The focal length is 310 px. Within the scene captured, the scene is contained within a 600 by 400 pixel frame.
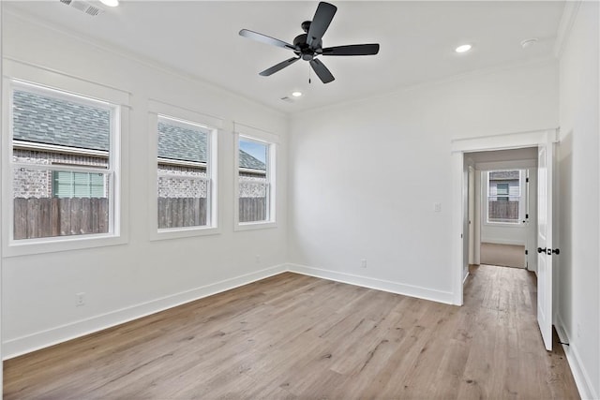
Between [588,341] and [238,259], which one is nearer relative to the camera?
[588,341]

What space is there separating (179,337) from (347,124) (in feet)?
12.7

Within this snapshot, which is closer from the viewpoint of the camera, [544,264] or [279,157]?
[544,264]

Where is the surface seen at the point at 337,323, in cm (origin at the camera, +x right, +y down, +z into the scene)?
(42, 140, 346)

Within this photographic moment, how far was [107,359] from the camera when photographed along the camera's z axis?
8.84 feet

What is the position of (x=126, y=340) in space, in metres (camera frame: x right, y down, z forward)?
(-1.72, 1.39, 3.03)

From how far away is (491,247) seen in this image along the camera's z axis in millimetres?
8508

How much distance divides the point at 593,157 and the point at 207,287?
4.32 m

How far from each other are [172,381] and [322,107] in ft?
14.6

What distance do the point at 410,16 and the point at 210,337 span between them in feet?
11.8

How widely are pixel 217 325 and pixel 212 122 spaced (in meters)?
2.73

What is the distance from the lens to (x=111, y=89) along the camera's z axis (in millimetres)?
3340

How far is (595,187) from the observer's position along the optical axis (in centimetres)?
209

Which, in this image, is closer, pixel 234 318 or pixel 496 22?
pixel 496 22

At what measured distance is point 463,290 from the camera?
462cm

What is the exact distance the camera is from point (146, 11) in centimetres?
275

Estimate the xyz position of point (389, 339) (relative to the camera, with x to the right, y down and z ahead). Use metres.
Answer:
(0.90, 1.41, 3.08)

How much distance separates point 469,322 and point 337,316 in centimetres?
148

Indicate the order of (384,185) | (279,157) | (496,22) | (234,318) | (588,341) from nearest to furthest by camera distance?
1. (588,341)
2. (496,22)
3. (234,318)
4. (384,185)
5. (279,157)

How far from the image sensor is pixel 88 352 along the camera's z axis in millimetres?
2799

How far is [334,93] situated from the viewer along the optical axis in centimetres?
466

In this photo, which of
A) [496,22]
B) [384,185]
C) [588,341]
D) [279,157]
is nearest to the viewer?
[588,341]

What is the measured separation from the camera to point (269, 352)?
9.30ft
